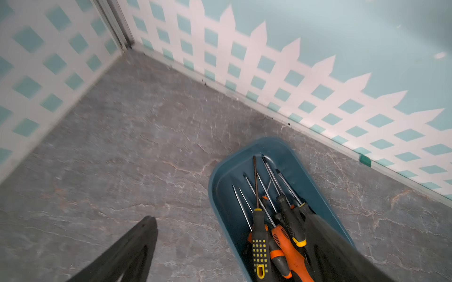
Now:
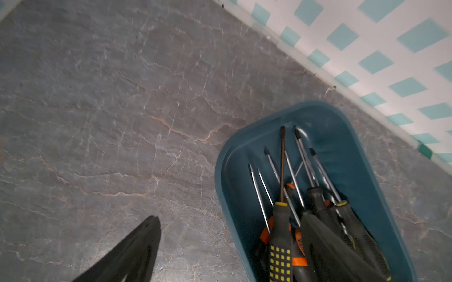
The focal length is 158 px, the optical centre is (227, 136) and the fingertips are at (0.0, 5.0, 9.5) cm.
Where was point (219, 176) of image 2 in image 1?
[211, 195]
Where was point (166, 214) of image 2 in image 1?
[176, 231]
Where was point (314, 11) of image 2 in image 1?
[261, 82]
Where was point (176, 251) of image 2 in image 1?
[185, 260]
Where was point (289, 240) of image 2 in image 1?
[264, 233]
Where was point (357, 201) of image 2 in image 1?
[311, 201]
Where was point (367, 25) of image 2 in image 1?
[294, 86]
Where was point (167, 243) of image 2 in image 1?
[179, 254]
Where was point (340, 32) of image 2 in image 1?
[280, 91]
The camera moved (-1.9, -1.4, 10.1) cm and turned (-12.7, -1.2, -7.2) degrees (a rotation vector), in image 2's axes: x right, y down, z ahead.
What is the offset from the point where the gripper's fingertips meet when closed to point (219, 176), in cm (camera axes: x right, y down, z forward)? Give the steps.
Match in image 1: (211, 195)
Lens distortion: small, but non-square pixels can throw off triangulation
Depth ≈ 16.0 cm
Right of the camera ≈ -0.7 cm
Down from the camera ≈ 3.7 cm
Offset = (right, down, depth) − fingertips = (-0.7, 3.7, 16.0) − (0.0, 5.0, 9.5) = (-0.7, -1.3, 6.5) cm
Between the fingers? no
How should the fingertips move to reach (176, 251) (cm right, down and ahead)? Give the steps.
Match in image 1: (185, 260)
Lens distortion: small
With the camera's turn undone = (185, 260) rotated by (12.7, 1.2, 7.2) degrees = (182, 206)
Shift in y = 206 − 251 = -45 px
Pixels from centre = 206 − 136 = 70 px
Depth = (focal length × move down − pixels from centre × move ahead) / shift = (158 × (-1.4) − 70 × 10.1) / (-45) = (-221.2 − 707) / (-45) = -928.2 / (-45) = 20.6 cm
Right of the camera ≈ -6.6 cm
Down from the camera ≈ 14.0 cm
Offset = (right, down, depth) − fingertips = (-6.6, 14.0, 20.6) − (0.0, 5.0, 9.5) = (-6.6, 9.0, 11.1) cm
Between the fingers? no
